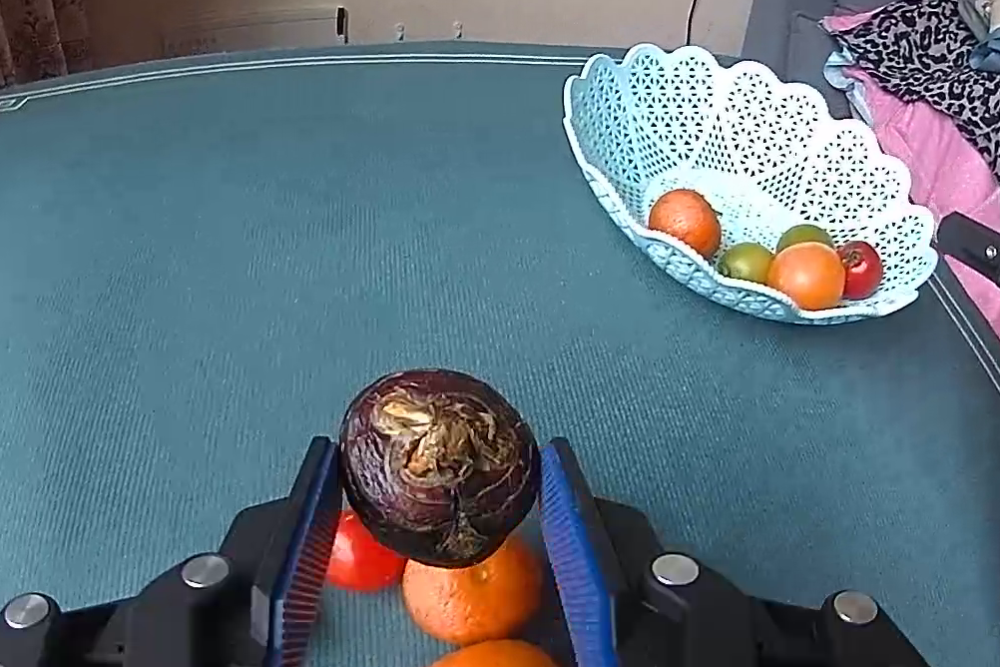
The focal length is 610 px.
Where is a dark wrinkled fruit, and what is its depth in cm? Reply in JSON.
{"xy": [439, 456], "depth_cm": 11.0}
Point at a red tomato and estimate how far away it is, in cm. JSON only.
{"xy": [361, 564], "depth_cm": 16.8}
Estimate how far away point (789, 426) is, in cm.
23.2
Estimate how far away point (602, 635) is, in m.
0.067
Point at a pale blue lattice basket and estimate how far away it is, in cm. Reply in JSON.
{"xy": [655, 123], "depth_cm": 35.2}
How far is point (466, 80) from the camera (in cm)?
44.1
